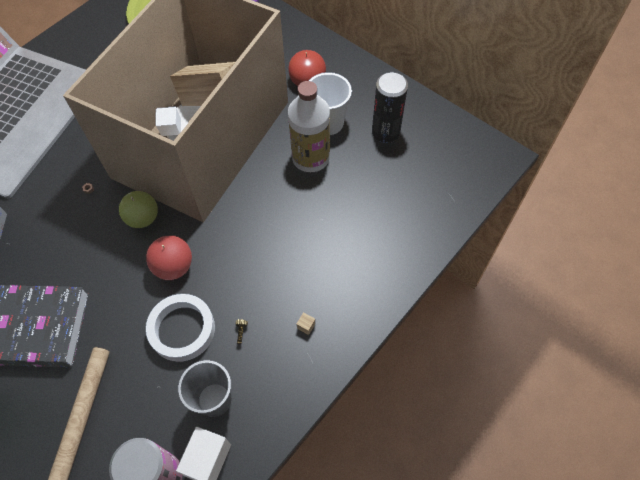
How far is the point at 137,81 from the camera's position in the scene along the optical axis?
40.68 inches

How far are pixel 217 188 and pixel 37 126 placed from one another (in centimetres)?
38.6

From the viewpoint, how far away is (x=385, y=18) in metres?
1.12

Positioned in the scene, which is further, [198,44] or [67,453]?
[198,44]

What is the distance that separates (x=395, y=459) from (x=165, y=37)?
1.05 metres

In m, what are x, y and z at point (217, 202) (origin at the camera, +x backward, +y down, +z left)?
(-1.061, -0.066, 0.180)

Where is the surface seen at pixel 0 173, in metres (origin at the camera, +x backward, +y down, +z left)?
(-1.082, -0.119, 0.573)

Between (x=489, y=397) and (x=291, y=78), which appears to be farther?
(x=489, y=397)

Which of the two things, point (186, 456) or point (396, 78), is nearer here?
point (186, 456)

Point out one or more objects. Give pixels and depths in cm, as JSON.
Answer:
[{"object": "bottle", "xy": [309, 129], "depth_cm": 98.0}, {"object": "can", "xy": [389, 107], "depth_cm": 102.4}]

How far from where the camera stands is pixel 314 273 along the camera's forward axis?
0.99m

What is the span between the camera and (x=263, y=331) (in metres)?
0.95

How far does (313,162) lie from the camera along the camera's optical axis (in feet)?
3.49

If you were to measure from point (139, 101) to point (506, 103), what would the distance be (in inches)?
25.44

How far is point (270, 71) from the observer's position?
1.03 metres

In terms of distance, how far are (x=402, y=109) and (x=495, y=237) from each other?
1.578ft

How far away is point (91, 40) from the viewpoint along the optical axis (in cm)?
124.9

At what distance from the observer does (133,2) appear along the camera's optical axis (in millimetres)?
1276
